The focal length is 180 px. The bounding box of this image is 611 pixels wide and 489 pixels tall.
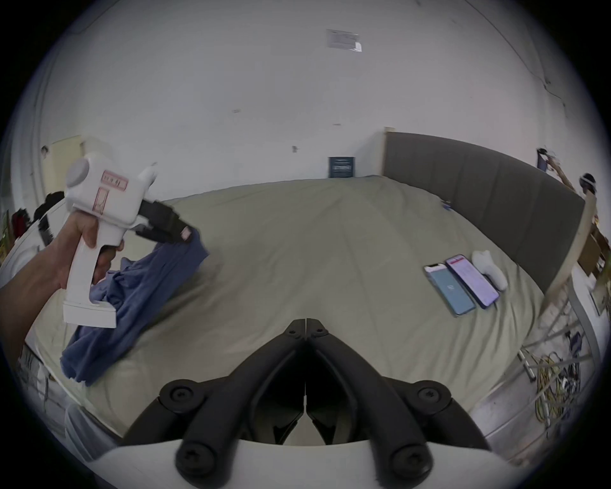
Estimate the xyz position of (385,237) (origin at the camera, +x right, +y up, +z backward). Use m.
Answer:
(0.215, 0.021, -0.460)

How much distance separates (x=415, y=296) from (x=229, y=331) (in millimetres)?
343

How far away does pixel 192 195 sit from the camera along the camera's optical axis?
906mm

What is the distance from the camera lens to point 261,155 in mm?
1007

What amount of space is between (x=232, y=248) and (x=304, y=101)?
3.214ft

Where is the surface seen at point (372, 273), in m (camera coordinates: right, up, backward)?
(0.139, -0.059, -0.360)

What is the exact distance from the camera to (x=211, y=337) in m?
0.242

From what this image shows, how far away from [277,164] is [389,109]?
33.95 inches

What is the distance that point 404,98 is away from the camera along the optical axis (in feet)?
2.834

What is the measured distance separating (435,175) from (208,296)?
0.896 metres

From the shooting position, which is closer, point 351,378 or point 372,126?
point 351,378

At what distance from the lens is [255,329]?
0.261m

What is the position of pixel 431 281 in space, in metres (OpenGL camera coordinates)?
(0.271, -0.079, -0.325)

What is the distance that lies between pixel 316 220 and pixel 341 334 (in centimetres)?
36.3

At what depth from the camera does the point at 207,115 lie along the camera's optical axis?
804 millimetres

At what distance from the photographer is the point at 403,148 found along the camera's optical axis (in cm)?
80.7

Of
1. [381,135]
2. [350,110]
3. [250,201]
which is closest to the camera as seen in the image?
[250,201]

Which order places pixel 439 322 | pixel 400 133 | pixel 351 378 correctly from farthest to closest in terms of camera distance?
pixel 400 133 → pixel 439 322 → pixel 351 378

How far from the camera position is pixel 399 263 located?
37.7 centimetres

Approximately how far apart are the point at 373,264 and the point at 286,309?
0.212 meters

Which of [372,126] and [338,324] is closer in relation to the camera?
[338,324]

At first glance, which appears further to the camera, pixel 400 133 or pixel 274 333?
pixel 400 133

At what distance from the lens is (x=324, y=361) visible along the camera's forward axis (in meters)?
0.070
